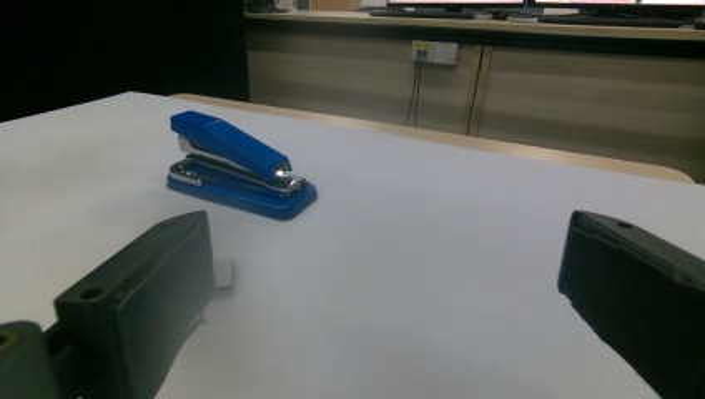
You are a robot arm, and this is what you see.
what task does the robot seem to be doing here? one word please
grasping
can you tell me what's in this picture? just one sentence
a blue stapler sits on a white tabletop between two dark gripper fingers, with a small grey piece near the left finger and a desk with screens in the background.
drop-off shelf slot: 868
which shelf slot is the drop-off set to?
the drop-off is set to shelf slot 868.
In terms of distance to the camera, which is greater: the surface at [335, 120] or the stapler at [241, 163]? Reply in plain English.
That would be the surface at [335, 120].
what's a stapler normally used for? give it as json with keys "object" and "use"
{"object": "stapler", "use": "fastening sheets of paper together"}
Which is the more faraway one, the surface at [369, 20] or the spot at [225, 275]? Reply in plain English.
It's the surface at [369, 20].
